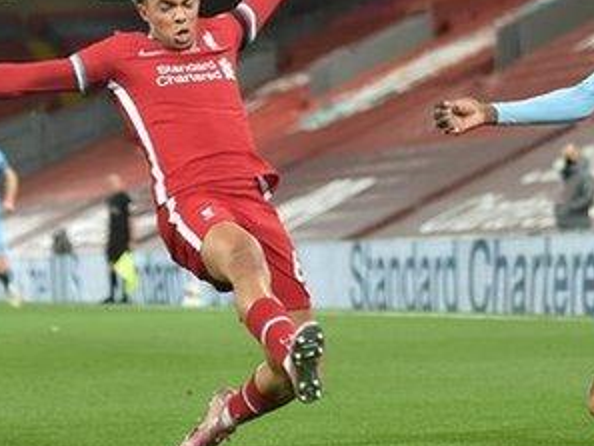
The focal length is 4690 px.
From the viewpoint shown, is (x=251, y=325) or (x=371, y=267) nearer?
(x=251, y=325)

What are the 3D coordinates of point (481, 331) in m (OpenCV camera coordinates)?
(1.67, 0.98, 42.55)

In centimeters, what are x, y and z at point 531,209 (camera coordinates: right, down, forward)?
(316, -19, 6325)

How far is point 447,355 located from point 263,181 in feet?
52.6

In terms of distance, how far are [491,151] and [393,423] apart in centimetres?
5308

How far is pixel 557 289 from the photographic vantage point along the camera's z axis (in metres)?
51.5

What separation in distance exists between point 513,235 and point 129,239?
36.4ft

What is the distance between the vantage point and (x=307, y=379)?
15.4 m

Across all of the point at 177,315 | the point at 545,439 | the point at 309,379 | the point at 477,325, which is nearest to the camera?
the point at 309,379

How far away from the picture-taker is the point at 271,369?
17.3 meters

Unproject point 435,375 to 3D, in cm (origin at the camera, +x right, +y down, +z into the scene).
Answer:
(85, 94, 2892)

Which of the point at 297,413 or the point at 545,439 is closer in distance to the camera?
the point at 545,439

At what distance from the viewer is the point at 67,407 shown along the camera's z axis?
24120mm

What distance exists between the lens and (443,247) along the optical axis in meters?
57.3

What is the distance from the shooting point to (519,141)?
73952mm

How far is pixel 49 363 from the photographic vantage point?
33.0m

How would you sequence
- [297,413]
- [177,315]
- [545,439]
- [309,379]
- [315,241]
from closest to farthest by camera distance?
[309,379] → [545,439] → [297,413] → [177,315] → [315,241]

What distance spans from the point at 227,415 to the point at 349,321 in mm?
31930

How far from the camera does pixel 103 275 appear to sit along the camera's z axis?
77.0 metres

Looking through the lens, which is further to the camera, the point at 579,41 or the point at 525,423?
the point at 579,41

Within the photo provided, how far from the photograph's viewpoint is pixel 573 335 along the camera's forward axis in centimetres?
3933

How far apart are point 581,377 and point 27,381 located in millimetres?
3471

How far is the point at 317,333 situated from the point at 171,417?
719 centimetres
